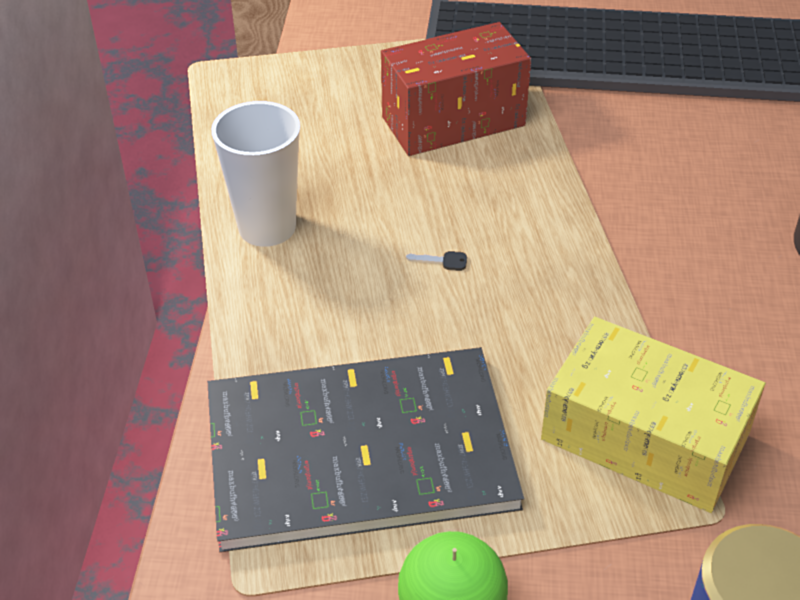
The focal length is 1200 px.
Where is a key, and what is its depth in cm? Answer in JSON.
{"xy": [446, 261], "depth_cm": 99.3}
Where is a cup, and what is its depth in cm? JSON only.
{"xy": [260, 173], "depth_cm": 94.5}
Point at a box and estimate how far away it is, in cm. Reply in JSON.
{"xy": [651, 412], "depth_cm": 80.9}
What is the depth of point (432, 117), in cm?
107.5
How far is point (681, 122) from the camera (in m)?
1.135
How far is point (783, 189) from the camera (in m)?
1.065
